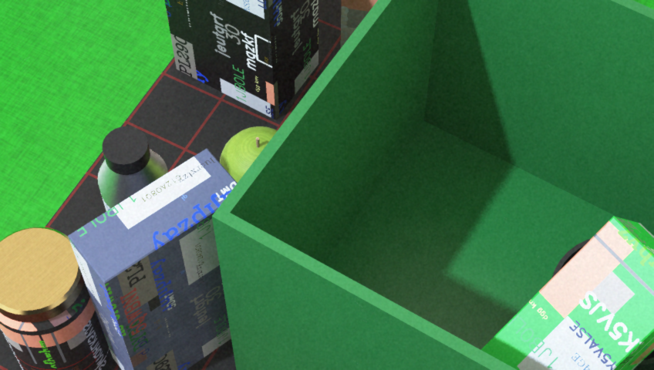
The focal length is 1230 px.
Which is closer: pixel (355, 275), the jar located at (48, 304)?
the jar located at (48, 304)
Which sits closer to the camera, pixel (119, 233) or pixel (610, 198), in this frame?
pixel (119, 233)
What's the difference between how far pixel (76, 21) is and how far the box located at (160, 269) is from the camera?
125.3 centimetres
